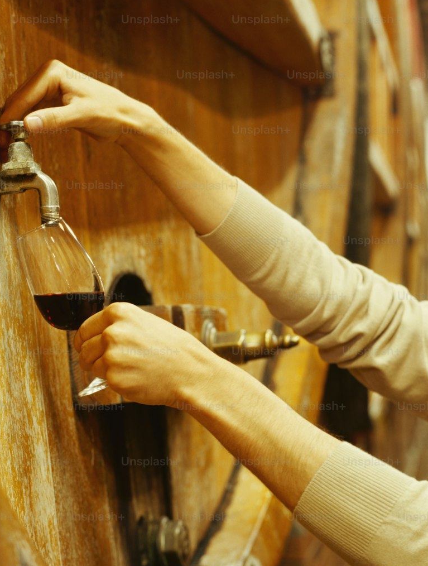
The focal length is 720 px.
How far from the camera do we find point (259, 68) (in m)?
1.74

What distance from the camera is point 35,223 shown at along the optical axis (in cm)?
83

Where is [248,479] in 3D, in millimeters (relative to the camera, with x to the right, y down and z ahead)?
(69, 392, 1428)

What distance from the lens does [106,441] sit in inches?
38.3

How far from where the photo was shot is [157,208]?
3.91 ft

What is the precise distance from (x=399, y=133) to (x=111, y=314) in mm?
2810

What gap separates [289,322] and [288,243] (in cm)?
15

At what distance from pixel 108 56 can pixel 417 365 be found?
739 millimetres

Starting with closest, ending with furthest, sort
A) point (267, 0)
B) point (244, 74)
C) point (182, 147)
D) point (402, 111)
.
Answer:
point (182, 147) < point (267, 0) < point (244, 74) < point (402, 111)

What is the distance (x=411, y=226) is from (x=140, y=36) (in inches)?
106

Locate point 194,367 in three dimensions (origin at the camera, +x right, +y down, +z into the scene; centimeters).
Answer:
(-2, 10, 82)

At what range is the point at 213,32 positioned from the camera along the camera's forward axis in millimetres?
1497

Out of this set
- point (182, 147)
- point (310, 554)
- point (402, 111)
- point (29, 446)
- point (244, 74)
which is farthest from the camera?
point (402, 111)

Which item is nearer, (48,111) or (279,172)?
(48,111)

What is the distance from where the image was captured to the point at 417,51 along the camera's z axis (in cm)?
536

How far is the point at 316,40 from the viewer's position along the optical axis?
1663 mm

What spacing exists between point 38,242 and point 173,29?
0.67m

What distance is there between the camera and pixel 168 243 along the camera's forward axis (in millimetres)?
1219

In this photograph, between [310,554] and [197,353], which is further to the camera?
[310,554]

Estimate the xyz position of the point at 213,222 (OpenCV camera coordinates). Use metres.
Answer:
(0.00, -0.10, 1.19)

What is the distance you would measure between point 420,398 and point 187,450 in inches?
17.3

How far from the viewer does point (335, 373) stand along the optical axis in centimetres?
210

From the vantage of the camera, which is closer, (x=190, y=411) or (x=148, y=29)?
(x=190, y=411)
